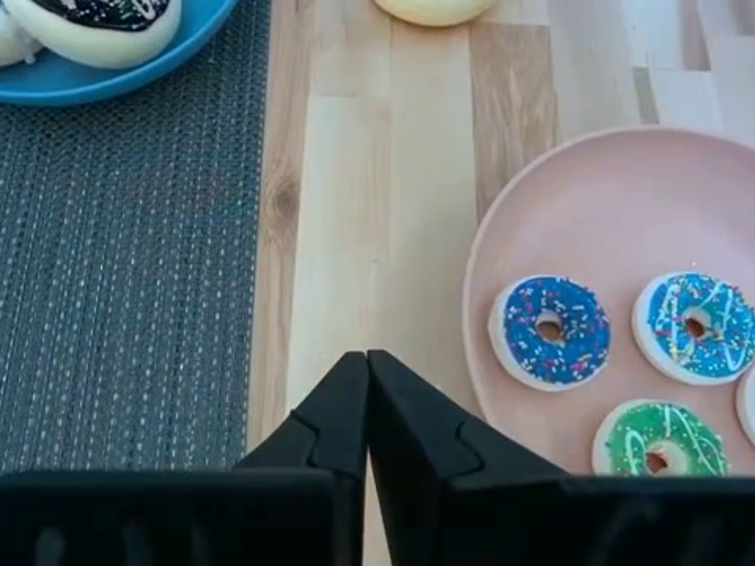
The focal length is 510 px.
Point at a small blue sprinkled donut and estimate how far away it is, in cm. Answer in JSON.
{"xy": [556, 359], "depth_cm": 20.7}
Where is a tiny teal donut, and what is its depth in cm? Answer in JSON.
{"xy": [699, 330], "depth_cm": 21.7}
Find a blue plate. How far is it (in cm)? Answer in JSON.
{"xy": [96, 84], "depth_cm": 23.1}
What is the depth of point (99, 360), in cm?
22.6
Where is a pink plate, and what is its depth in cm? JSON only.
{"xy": [642, 203], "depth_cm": 24.5}
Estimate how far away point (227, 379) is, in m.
0.22
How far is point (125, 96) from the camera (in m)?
0.27
